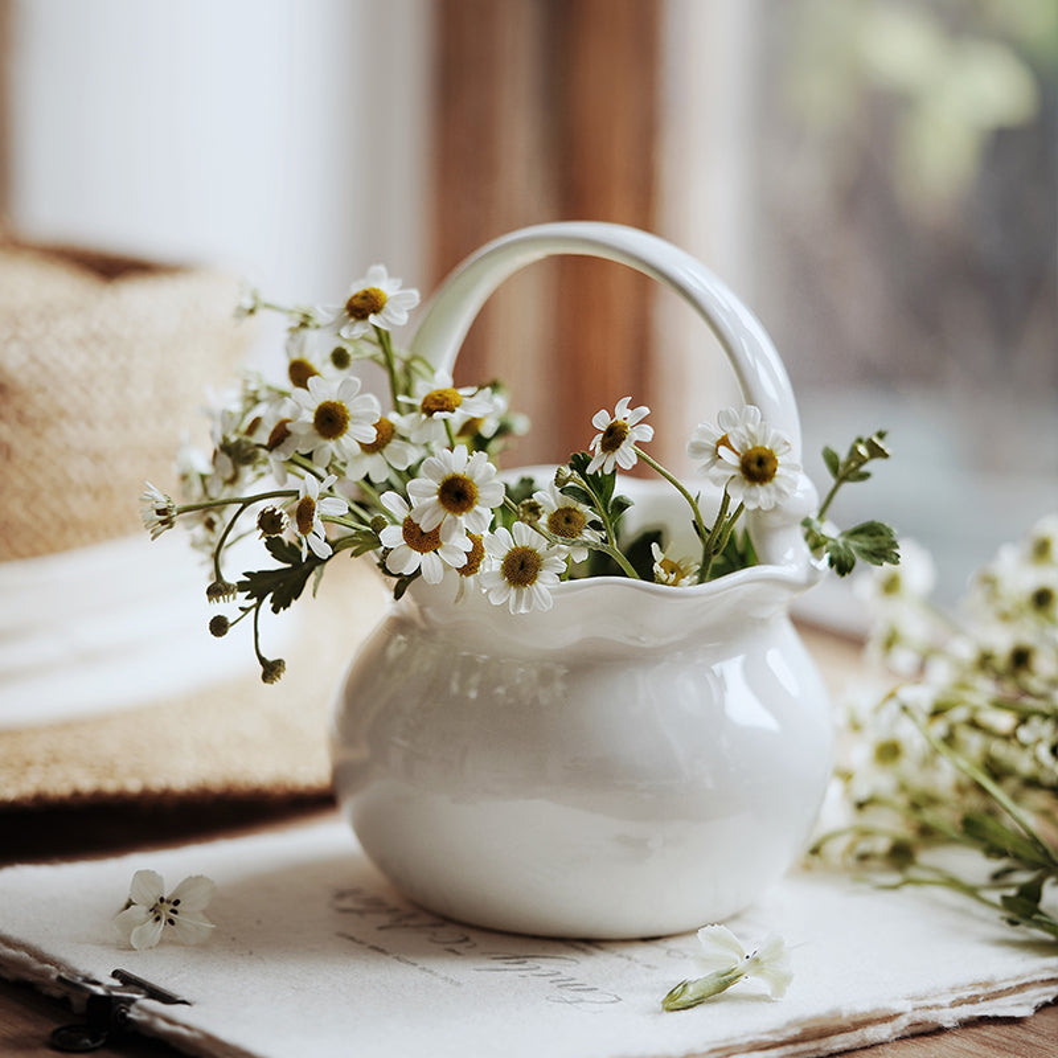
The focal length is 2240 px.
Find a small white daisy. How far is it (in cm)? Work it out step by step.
Location: (755, 463)
Edge pixels: (742, 409), (770, 509)
Apparent size = √((770 - 742)² + (509 - 409)²) = 104 px
Real size ≈ 2.3 cm
Distance = focal length · real size / apparent size = 2240 · 2.3 / 104 = 49.5 cm
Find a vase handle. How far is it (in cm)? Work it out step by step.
Location: (661, 269)
Edge pixels: (483, 249), (800, 431)
Apparent size = √((800 - 483)² + (431 - 249)²) = 366 px
Real size ≈ 8.6 cm
Distance = focal length · real size / apparent size = 2240 · 8.6 / 366 = 52.6 cm
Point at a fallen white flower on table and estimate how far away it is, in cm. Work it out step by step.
Location: (732, 968)
Edge pixels: (661, 1000), (788, 951)
Apparent size = √((788 - 661)² + (1000 - 951)²) = 136 px
Real size ≈ 3.0 cm
Distance = focal length · real size / apparent size = 2240 · 3.0 / 136 = 49.4 cm
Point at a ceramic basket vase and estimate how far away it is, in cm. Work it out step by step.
Location: (597, 694)
Edge pixels: (549, 933), (676, 250)
Apparent size = √((676 - 549)² + (933 - 250)²) = 695 px
Real size ≈ 16.1 cm
Distance = focal length · real size / apparent size = 2240 · 16.1 / 695 = 51.9 cm
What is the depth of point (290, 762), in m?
0.64
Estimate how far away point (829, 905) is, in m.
0.57
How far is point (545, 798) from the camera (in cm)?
50.7
